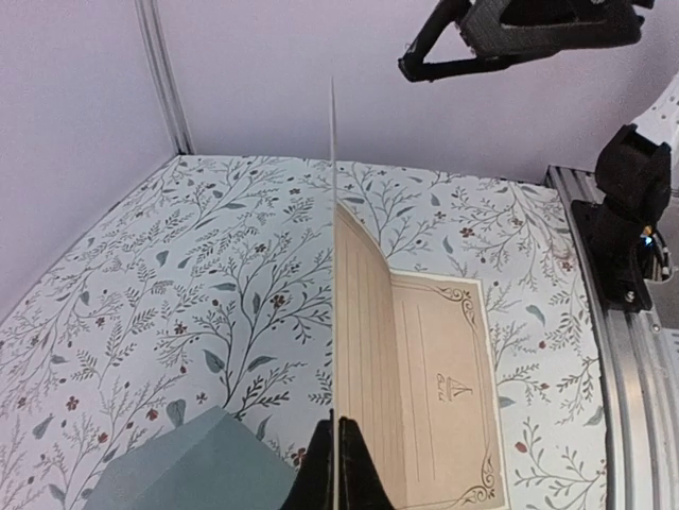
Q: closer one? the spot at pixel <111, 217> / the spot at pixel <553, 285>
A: The spot at pixel <553, 285>
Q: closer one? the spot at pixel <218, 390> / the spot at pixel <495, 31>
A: The spot at pixel <495, 31>
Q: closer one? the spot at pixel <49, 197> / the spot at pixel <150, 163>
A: The spot at pixel <49, 197>
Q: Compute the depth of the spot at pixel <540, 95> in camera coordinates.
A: 46.5 cm
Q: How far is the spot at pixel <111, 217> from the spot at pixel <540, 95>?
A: 71.7 cm
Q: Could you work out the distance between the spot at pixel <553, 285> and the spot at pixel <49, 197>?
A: 70.4 cm
